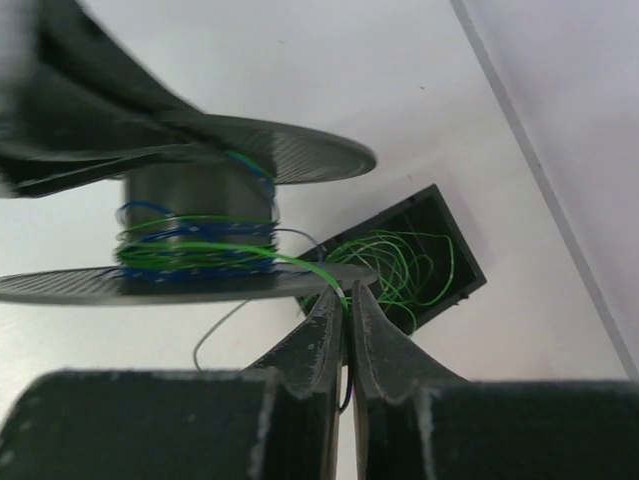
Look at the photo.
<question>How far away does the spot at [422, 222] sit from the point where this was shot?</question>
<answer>49 cm.</answer>
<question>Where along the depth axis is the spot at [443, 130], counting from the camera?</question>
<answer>55 cm.</answer>
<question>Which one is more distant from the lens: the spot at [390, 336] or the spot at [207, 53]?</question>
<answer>The spot at [207, 53].</answer>
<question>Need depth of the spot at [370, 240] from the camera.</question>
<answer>47 cm.</answer>
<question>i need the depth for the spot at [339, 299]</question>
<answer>12 cm.</answer>
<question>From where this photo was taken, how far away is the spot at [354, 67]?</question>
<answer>53 cm.</answer>
